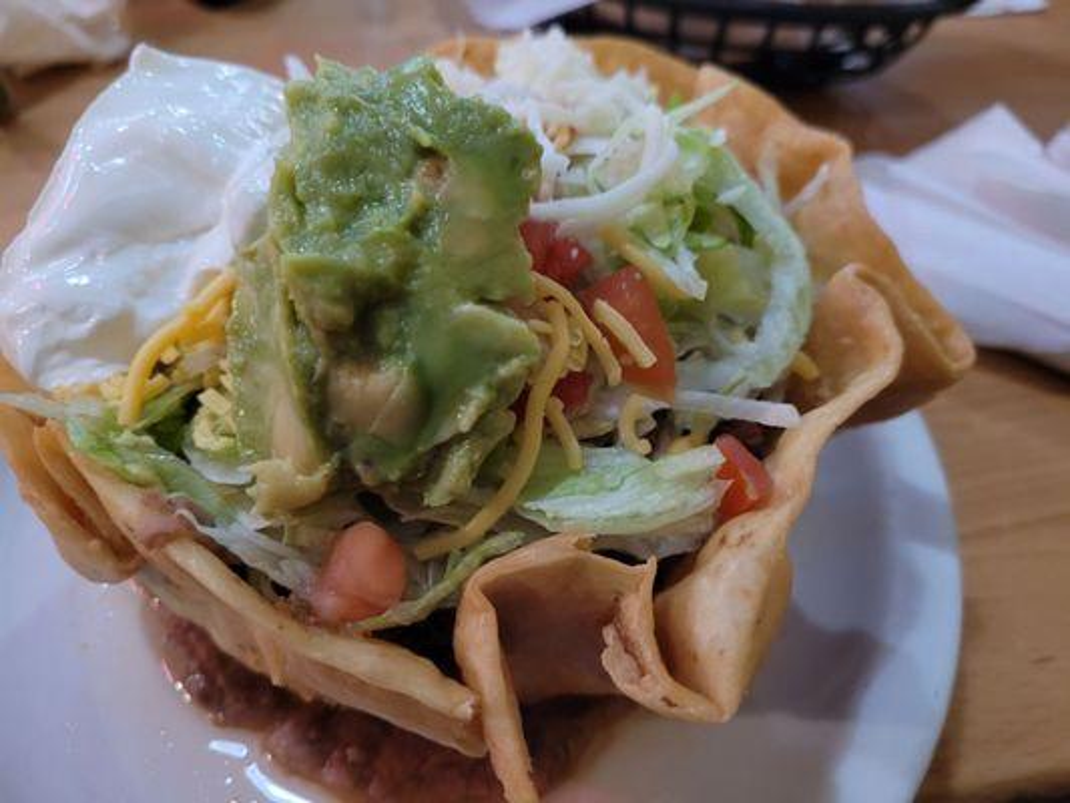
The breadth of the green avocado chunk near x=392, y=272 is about 4.8cm.
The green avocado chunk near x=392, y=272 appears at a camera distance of 27.4cm.
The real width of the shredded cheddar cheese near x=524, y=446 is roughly 0.3cm.
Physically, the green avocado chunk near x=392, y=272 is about 6.9cm in length.
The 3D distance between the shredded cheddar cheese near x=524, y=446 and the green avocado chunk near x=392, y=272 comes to 4.0cm.
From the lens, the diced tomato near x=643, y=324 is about 31.0cm away.
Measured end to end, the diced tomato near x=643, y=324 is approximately 2.6cm.
